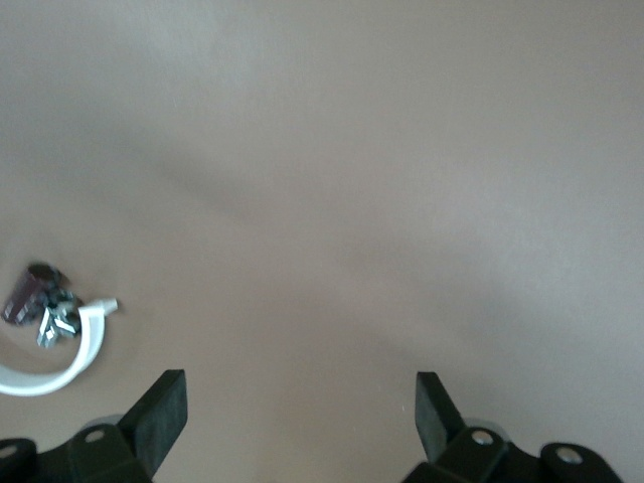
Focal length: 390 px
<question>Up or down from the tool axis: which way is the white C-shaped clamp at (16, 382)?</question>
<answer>down</answer>
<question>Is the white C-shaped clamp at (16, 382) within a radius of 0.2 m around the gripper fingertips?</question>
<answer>no</answer>
